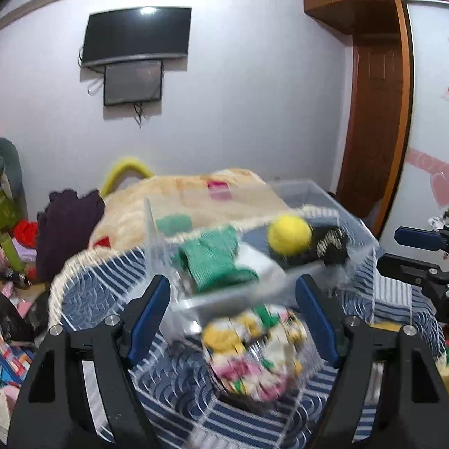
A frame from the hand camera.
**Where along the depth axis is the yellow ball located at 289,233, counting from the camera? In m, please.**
Approximately 0.222 meters.

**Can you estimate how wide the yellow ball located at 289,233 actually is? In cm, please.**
Around 5.0 centimeters, I'd say.

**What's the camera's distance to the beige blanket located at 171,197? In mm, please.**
263 millimeters, roughly.

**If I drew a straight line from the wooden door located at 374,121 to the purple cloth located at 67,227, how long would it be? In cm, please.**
They're about 240.6 centimeters apart.

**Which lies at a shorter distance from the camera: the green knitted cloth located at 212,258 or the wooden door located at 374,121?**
The closer one is the green knitted cloth.

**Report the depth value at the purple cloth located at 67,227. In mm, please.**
Its depth is about 531 millimeters.

